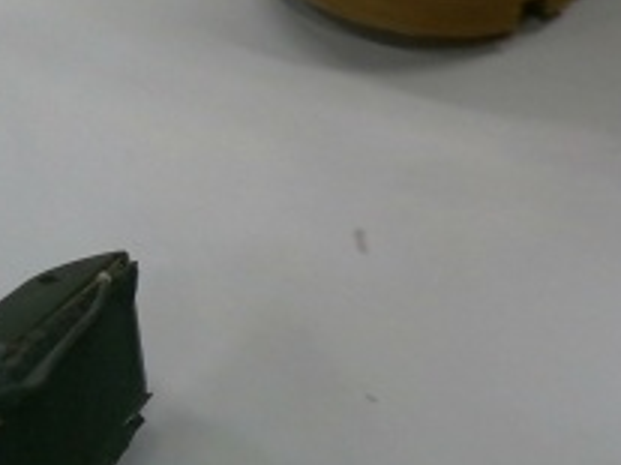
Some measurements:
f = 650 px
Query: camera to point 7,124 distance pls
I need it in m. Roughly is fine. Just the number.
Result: 0.15
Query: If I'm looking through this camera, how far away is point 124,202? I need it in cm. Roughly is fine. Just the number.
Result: 13
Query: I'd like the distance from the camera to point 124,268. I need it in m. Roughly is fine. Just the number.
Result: 0.08
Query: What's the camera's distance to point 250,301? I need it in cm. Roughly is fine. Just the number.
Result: 12
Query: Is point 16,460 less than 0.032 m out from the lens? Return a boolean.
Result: false
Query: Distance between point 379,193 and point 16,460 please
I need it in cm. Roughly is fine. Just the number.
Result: 8
